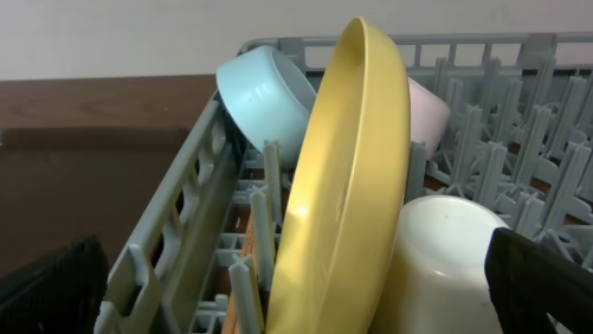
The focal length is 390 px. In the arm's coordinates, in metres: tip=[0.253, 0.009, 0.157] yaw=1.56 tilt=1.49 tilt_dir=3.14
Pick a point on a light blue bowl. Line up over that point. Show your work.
Light blue bowl: at (266, 91)
Where the gripper would land: below the picture
Offset right in the picture ≈ -0.023 m
Offset up in the picture ≈ 0.223 m
Picture right, in the arm's axes = (cos(yaw), sin(yaw)) = (cos(1.56), sin(1.56)) = (0.011, 1.000)
Picture up, in the arm's axes = (-sin(yaw), cos(yaw)) = (-1.000, 0.011)
Move = offset right × picture right + offset up × picture up = -0.023 × (0.011, 1.000) + 0.223 × (-1.000, 0.011) = (-0.223, -0.021) m
Goal = tip + move = (0.253, 0.009) + (-0.223, -0.021) = (0.030, -0.012) m
Length of the move = √((-0.223)² + (-0.021)²) = 0.224 m
Lined up to begin with (within 0.02 m)? 0.224 ≥ 0.02, so no
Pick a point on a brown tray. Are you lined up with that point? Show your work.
Brown tray: at (30, 188)
Where the gripper would land: below the picture
Offset right in the picture ≈ -0.280 m
Offset up in the picture ≈ 0.242 m
Picture right, in the arm's axes = (cos(yaw), sin(yaw)) = (cos(1.56), sin(1.56)) = (0.011, 1.000)
Picture up, in the arm's axes = (-sin(yaw), cos(yaw)) = (-1.000, 0.011)
Move = offset right × picture right + offset up × picture up = -0.280 × (0.011, 1.000) + 0.242 × (-1.000, 0.011) = (-0.245, -0.277) m
Goal = tip + move = (0.253, 0.009) + (-0.245, -0.277) = (0.008, -0.268) m
Length of the move = √((-0.245)² + (-0.277)²) = 0.370 m
Lined up (within 0.02 m)? 0.370 ≥ 0.02, so no
